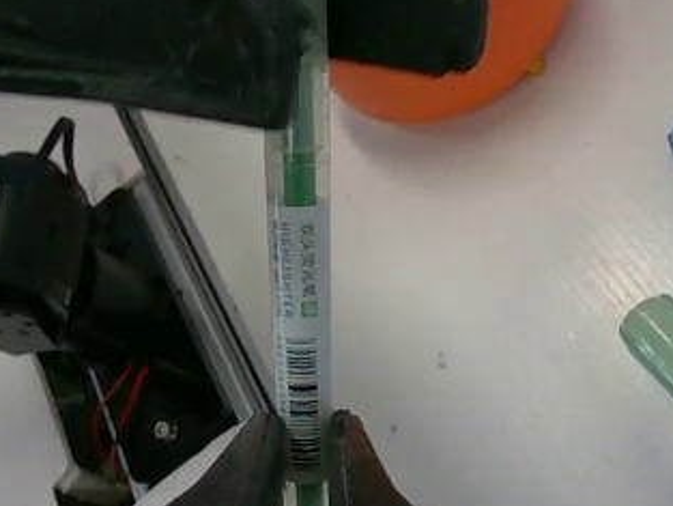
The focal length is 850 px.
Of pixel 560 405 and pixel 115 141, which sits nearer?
pixel 560 405

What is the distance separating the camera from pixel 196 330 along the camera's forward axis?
485 millimetres

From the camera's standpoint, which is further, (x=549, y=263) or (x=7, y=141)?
(x=7, y=141)

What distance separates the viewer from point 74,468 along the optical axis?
50.2cm

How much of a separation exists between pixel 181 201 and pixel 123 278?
0.294ft

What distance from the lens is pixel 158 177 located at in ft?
1.841

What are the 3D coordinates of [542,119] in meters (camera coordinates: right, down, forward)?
(0.104, -0.067, 0.433)

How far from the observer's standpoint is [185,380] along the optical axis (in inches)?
18.56

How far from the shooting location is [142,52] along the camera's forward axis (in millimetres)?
97

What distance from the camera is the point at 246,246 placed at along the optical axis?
1.645ft

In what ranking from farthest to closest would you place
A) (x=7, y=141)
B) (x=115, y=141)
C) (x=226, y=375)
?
(x=7, y=141)
(x=115, y=141)
(x=226, y=375)

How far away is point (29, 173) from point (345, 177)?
0.557 ft

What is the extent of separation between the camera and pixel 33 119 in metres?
0.662

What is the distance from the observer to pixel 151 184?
0.559 metres

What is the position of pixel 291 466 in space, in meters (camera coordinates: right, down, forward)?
(-0.007, 0.035, 0.137)

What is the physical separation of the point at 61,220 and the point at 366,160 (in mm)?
169

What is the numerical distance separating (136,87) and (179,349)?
15.60 inches

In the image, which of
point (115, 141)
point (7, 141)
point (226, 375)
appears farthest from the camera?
point (7, 141)

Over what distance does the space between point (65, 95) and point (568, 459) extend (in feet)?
0.995

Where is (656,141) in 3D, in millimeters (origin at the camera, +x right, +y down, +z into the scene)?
(149, -52, 397)

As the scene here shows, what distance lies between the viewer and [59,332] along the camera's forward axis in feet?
1.406

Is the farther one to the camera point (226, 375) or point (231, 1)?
point (226, 375)

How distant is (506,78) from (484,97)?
0.049 ft
